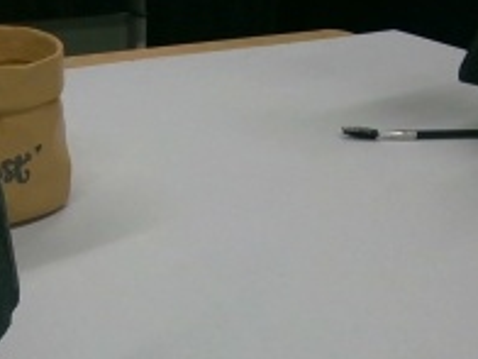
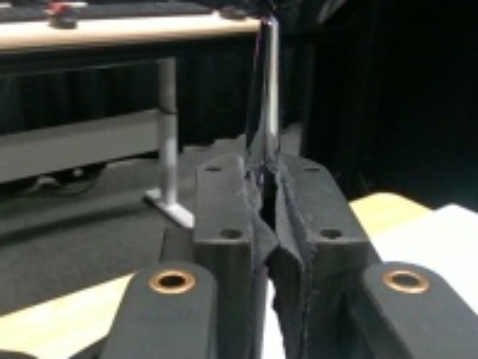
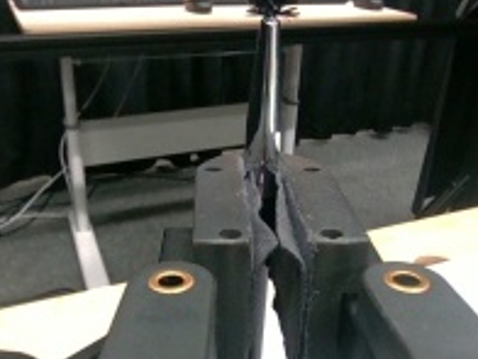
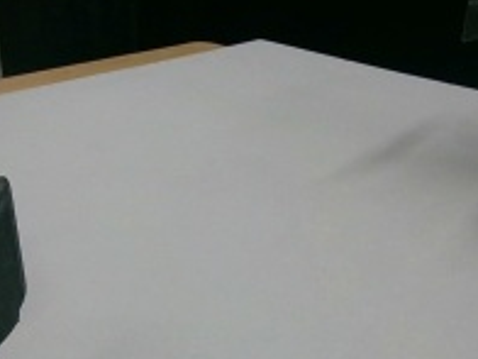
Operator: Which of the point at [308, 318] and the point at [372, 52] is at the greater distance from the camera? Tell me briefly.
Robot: the point at [372, 52]
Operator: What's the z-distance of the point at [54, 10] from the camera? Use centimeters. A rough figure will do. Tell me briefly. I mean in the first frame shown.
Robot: Roughly 202cm.
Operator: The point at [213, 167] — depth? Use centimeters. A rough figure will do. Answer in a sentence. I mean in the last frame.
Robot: The camera is 35cm from the point at [213, 167].
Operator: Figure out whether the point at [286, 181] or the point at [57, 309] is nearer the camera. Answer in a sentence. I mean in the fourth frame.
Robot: The point at [57, 309] is in front.
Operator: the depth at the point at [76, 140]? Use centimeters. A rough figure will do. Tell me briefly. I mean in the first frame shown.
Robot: About 34cm from the camera.
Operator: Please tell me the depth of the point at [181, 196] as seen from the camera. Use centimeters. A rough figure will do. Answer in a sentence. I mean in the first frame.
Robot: The point at [181, 196] sits about 29cm away.
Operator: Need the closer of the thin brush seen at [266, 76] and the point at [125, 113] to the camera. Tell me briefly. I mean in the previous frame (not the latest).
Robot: Looks like the thin brush seen at [266, 76].
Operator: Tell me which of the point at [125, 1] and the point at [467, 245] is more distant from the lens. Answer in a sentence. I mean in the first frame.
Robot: The point at [125, 1] lies farther out.
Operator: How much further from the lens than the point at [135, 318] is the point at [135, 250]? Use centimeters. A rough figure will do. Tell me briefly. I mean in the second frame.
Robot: Around 172cm, I think.
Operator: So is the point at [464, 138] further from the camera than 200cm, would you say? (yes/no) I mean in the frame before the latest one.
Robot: no
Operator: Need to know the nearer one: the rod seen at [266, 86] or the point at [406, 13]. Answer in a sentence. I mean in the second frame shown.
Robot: It's the rod seen at [266, 86].
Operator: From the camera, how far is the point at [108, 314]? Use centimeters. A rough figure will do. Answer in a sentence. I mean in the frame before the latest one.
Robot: The camera is 42cm from the point at [108, 314].
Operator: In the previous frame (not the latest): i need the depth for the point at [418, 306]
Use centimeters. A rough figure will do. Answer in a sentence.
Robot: That's 7cm.
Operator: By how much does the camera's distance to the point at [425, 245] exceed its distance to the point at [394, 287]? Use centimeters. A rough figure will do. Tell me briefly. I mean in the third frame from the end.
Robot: Looks like 50cm.
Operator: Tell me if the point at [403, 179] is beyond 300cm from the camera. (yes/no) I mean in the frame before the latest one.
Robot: no
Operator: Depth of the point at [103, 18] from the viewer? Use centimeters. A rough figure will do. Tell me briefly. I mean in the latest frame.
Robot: Maybe 260cm.
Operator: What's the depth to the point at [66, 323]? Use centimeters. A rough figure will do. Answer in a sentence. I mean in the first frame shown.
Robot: I'd estimate 19cm.
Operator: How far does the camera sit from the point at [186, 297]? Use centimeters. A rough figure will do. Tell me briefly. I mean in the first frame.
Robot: Roughly 21cm.
